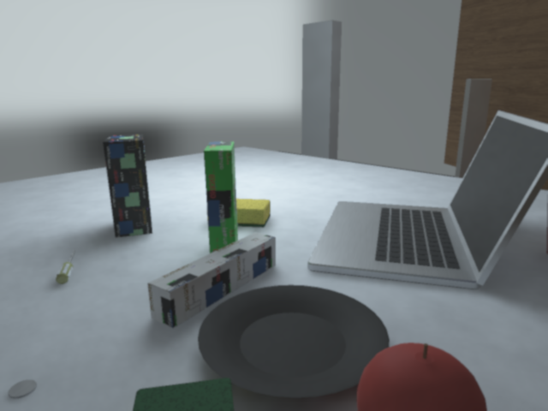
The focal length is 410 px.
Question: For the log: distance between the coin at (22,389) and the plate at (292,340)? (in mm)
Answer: 244 millimeters

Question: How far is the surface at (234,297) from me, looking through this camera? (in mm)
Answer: 468 millimeters

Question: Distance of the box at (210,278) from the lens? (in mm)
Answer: 477 millimeters

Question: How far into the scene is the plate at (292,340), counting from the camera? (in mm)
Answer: 412 millimeters

